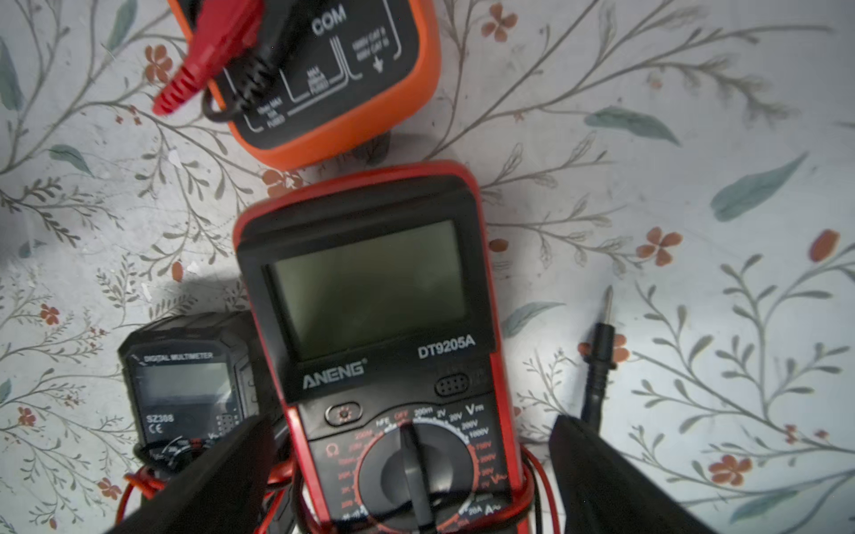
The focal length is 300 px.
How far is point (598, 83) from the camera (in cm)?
12.0
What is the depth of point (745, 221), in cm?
12.1
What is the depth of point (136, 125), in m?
0.155
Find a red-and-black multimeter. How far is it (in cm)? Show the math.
Position in the image: (363, 252)
Edge pixels: (271, 373), (499, 337)
Size in pixels = √((499 - 271)² + (373 - 337)²) = 231 px
Real size ≈ 8.5 cm
Depth = focal length × real size / size in pixels = 300 × 8.5 / 231 = 11.0 cm
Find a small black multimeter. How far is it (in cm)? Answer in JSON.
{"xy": [194, 366], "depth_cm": 14.0}
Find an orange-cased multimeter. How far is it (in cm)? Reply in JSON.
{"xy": [357, 78], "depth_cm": 9.5}
